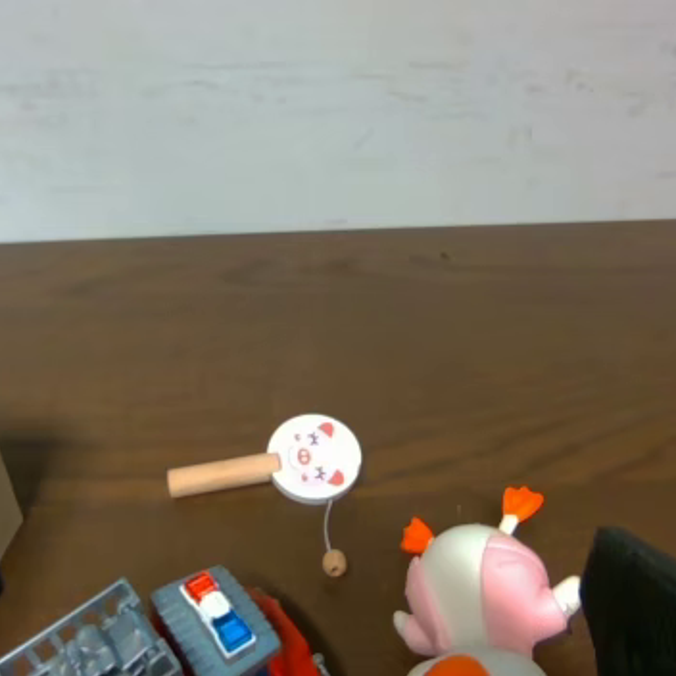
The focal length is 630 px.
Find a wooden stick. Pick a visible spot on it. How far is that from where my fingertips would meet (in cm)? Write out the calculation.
Where the fingertips would meet: pixel (279, 572), depth ~ 9.5 cm
Wooden stick: pixel (241, 471), depth ~ 32.5 cm
Forward = object depth - fingertip depth = 32.5 - 9.5 = 23.0 cm
Right of the fingertips ~ -2.0 cm
Down from the fingertips ~ 3.2 cm
Distance = sqrt(forward**2 + right**2 + down**2) = sqrt(23.0**2 + (-2.0)**2 + 3.2**2) = 23.3 cm
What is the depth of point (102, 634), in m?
0.18
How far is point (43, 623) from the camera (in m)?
0.27
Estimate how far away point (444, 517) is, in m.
0.31
